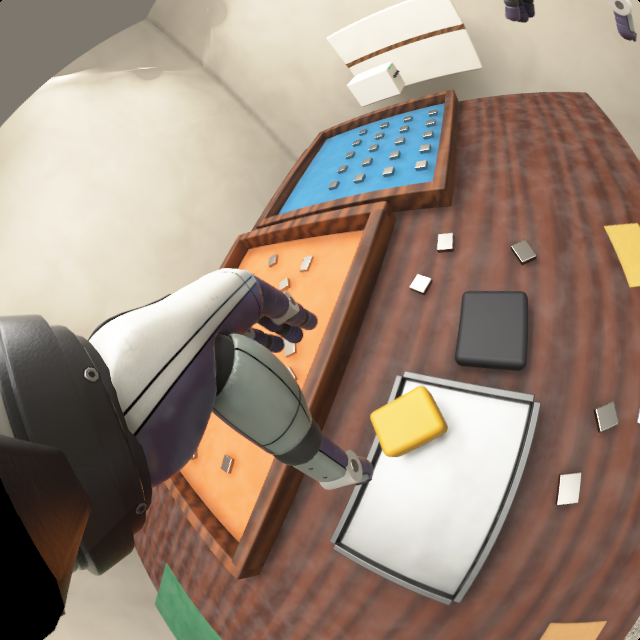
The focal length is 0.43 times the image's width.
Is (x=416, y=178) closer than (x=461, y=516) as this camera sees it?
No

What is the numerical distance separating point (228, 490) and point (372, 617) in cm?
36.5

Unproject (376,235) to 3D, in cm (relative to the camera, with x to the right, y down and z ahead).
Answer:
(10.4, -15.6, 47.9)

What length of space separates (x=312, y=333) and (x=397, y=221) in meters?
0.294

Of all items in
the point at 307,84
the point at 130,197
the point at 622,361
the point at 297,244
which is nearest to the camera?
the point at 622,361

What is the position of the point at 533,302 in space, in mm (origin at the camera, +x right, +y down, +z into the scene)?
(302, -25, 302)

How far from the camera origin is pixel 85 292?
1136mm

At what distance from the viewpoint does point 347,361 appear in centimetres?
44.4

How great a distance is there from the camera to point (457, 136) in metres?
0.543

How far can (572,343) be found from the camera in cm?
24.5

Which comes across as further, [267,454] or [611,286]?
[267,454]

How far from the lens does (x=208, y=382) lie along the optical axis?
68mm

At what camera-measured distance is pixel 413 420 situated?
27.8 centimetres

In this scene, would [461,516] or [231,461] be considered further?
[231,461]

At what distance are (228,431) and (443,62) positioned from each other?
5.089 feet

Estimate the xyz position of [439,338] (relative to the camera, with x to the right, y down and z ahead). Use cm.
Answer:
(17.5, 2.7, 37.3)

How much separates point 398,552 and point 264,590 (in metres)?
0.282

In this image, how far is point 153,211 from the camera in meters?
1.386

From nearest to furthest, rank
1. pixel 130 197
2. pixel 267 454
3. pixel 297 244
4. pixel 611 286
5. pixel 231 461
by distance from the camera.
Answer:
1. pixel 611 286
2. pixel 267 454
3. pixel 231 461
4. pixel 297 244
5. pixel 130 197

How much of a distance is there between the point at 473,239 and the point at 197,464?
2.479 ft

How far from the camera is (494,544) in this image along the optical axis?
0.639ft

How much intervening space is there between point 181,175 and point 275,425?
1.940m

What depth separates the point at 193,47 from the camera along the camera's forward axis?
1.151 m
